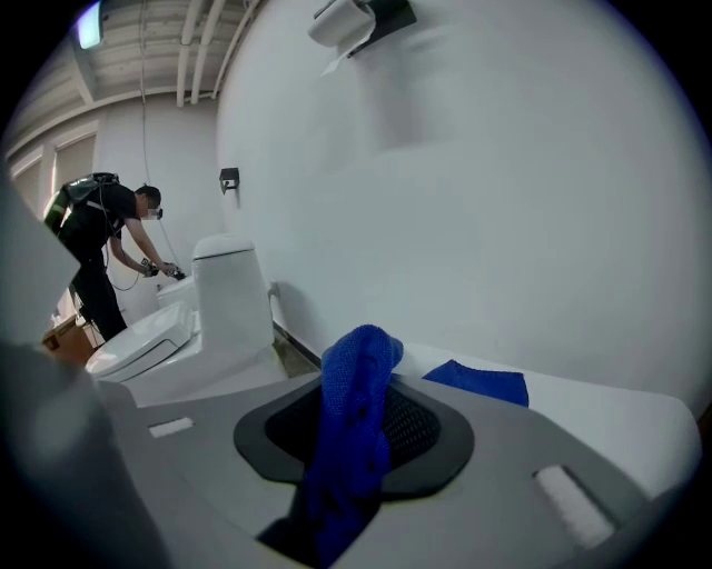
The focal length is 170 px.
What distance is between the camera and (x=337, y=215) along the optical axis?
37.0 centimetres

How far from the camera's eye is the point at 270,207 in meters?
0.602

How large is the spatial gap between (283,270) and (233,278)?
0.300 m

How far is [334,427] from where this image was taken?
0.226 ft

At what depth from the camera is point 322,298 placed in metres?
0.532

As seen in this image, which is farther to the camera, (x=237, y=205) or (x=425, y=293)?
(x=237, y=205)

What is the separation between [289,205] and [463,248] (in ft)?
1.679

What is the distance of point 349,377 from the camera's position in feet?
0.259

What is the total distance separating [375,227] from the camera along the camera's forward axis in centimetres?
31.3

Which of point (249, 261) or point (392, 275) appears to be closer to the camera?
point (392, 275)

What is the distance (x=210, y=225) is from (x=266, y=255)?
148.4 centimetres

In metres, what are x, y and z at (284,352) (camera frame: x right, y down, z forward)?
(-0.413, 0.389, 0.891)

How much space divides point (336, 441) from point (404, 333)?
0.990ft

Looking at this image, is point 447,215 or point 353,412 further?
point 447,215

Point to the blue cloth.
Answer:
[347, 445]

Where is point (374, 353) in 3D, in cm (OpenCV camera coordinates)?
(1.0, 3.8, 9.0)

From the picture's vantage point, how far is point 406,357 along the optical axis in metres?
0.361

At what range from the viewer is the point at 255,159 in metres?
0.603
